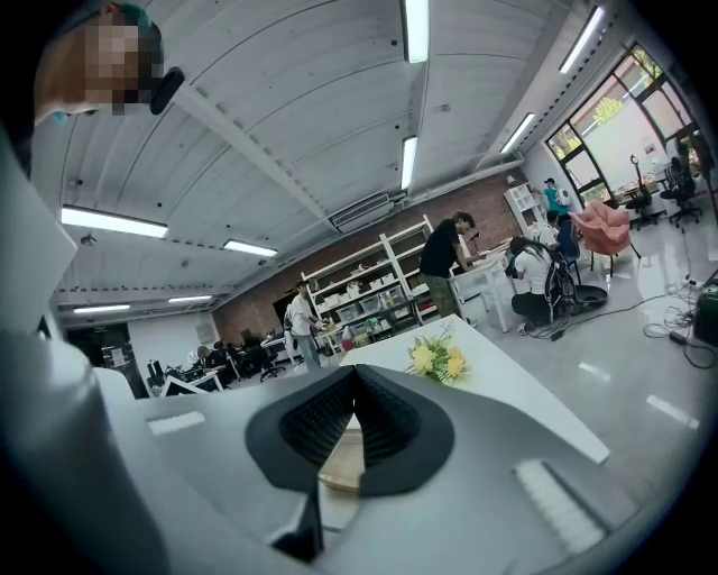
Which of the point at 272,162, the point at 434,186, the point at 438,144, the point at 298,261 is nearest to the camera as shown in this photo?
the point at 272,162

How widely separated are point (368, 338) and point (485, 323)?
2153 mm

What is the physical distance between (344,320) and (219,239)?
118.68 inches

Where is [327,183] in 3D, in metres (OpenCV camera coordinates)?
(-0.484, -1.729, 2.620)

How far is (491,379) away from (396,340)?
52.2cm

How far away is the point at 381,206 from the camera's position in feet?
11.461

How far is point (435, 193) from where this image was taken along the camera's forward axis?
3.656m

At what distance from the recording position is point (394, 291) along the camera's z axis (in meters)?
3.209

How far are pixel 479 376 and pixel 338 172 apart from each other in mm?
3023

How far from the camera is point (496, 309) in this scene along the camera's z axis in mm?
2356

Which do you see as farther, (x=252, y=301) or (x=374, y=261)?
(x=252, y=301)

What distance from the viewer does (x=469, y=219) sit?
5.858ft

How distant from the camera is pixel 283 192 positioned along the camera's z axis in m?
2.393

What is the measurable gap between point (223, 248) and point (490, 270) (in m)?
4.424

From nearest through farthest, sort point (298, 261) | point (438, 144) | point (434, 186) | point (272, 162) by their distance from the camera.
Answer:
point (272, 162) → point (438, 144) → point (434, 186) → point (298, 261)

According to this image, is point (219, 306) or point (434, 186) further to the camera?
point (219, 306)

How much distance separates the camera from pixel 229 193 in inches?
73.56

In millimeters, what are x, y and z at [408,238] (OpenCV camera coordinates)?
(1232, -1080, 3755)

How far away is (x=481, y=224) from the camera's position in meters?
3.466

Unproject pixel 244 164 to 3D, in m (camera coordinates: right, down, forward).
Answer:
(-1.349, -1.463, 1.581)

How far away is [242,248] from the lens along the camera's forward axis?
265.6 centimetres

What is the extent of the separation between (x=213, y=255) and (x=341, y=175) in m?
3.002

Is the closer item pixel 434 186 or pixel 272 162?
pixel 272 162
